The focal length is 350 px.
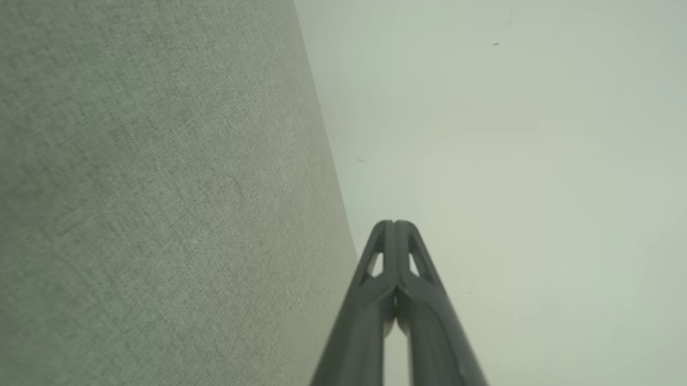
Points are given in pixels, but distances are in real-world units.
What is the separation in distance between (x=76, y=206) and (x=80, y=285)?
0.030m

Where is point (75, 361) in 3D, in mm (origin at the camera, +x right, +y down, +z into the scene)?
(-101, 64, 133)

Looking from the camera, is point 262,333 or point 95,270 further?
point 262,333

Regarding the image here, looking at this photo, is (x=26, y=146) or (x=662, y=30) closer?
(x=26, y=146)

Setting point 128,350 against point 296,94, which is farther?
point 296,94

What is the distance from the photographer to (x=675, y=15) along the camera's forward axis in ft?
1.287

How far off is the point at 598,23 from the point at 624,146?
0.177 metres

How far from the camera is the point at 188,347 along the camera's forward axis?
0.601 ft

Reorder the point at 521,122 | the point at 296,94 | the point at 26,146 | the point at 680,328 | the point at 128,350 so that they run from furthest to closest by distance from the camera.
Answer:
the point at 680,328 > the point at 521,122 > the point at 296,94 > the point at 128,350 > the point at 26,146

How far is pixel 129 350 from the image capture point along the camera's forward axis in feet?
0.504

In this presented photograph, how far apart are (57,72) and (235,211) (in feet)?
0.378

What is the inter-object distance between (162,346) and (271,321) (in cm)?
10.1

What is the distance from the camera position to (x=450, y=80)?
1.628 feet

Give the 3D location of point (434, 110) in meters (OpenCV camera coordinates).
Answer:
(0.136, -0.123, 0.517)

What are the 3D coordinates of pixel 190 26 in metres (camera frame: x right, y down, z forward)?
(-0.084, -0.092, 0.209)

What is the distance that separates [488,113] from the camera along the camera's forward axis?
0.499 meters

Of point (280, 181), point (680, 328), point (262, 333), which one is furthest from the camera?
point (680, 328)

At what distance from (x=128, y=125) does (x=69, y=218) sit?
0.048 meters

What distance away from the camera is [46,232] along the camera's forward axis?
0.130m

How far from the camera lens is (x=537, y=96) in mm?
473

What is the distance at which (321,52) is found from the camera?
52.9 centimetres

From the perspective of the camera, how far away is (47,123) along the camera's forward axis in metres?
0.133

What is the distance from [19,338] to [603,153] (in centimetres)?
62.0
